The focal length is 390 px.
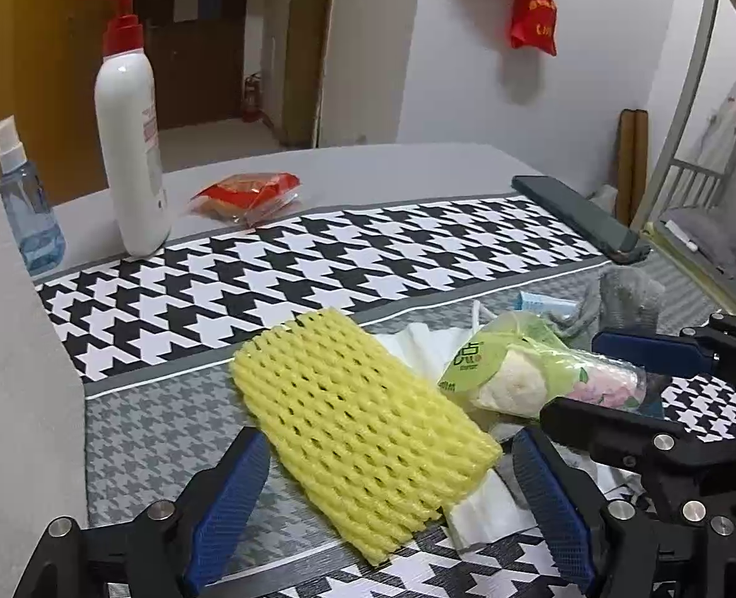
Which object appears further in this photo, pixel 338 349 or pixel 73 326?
pixel 73 326

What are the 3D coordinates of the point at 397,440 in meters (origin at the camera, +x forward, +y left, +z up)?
(0.135, -0.011, -0.052)

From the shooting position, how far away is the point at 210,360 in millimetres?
187

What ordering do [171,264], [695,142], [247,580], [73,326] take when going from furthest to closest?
[695,142] → [171,264] → [73,326] → [247,580]

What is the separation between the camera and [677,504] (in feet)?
0.22

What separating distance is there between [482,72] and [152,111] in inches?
52.84

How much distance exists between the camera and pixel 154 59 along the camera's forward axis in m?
2.57

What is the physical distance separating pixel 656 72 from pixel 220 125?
339.2 centimetres

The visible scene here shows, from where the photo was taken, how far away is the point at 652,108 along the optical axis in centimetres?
159.8

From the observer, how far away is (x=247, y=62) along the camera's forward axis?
2.99 meters

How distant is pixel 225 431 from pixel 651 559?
0.530ft

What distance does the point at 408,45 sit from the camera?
1.08m

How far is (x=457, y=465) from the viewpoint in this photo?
0.13 m

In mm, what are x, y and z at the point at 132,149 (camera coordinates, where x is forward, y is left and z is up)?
(203, 151, 98)

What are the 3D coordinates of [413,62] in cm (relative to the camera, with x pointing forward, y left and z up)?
(110.7, -13.6, 78.5)

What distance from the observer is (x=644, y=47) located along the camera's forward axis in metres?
1.34

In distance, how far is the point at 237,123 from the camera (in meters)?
3.14

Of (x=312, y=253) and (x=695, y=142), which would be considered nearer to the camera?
(x=312, y=253)

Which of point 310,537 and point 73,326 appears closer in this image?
point 310,537

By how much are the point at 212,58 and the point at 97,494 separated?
12.331ft

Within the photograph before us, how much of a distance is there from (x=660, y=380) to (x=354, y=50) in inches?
66.45

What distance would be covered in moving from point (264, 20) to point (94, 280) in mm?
3540

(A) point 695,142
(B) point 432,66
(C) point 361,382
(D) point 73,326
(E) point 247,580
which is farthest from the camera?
(A) point 695,142
